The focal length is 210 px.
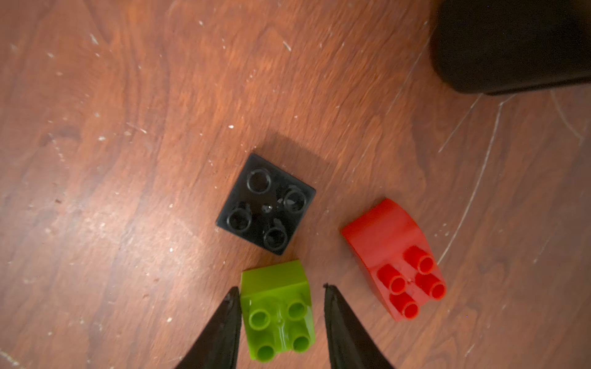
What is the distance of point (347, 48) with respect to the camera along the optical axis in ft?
0.321

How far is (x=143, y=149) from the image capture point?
0.093 metres

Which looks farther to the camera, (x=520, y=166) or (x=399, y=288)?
(x=520, y=166)

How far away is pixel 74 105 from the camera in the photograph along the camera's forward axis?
0.087 metres

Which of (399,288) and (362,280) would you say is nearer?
(399,288)

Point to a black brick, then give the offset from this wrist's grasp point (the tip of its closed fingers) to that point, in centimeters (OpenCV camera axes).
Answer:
(266, 204), offset (-0.9, -4.2, -1.0)

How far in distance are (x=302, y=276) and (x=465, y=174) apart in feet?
0.360

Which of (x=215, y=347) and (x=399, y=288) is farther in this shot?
(x=399, y=288)

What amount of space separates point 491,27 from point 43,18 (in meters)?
0.170

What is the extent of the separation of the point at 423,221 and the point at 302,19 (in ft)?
0.391

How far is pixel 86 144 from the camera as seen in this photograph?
9.0 centimetres

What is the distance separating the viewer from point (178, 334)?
4.30 inches

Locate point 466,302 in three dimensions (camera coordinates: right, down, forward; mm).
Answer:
(121, 75, 137)

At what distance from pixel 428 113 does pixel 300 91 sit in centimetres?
7.0

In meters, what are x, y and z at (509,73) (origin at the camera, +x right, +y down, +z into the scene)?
(0.084, -0.038, 0.077)

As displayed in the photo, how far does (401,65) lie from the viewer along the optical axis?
4.04 inches

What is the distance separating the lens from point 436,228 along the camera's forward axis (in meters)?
0.123

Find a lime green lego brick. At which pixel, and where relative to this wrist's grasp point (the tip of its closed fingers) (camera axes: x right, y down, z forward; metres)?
(275,306), offset (-0.005, 0.000, -0.005)

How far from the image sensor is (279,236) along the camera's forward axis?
8.9cm

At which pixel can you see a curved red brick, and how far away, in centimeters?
[393, 256], 10.2 centimeters
